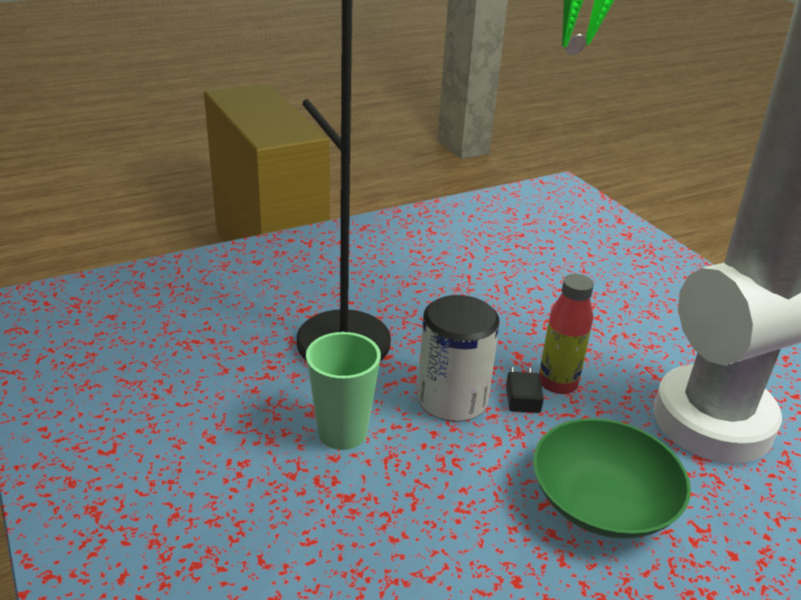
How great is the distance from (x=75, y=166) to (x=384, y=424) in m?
2.337

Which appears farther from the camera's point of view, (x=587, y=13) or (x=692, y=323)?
(x=587, y=13)

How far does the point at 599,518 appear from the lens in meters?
0.707

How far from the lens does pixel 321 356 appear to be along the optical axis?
29.83 inches

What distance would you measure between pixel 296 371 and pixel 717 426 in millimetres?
429

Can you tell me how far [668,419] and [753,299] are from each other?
16.5 cm

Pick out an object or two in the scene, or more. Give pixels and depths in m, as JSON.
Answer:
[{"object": "coin", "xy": [576, 44], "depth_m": 0.902}, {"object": "bottle", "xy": [567, 336], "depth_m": 0.809}]

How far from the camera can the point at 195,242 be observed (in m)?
2.387

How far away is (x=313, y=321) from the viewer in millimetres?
915

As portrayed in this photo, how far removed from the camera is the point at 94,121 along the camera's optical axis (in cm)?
310.5

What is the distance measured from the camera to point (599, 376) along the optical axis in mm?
879

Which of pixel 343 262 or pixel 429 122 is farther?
pixel 429 122

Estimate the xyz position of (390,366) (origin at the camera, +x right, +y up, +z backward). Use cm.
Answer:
(-1.0, -7.3, -87.7)

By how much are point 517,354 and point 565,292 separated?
132mm

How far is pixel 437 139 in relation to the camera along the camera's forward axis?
3.086 meters

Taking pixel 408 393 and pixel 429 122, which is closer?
pixel 408 393

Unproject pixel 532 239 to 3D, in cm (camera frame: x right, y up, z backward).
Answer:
(18.6, 8.5, -112.5)

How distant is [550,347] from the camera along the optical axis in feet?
2.721
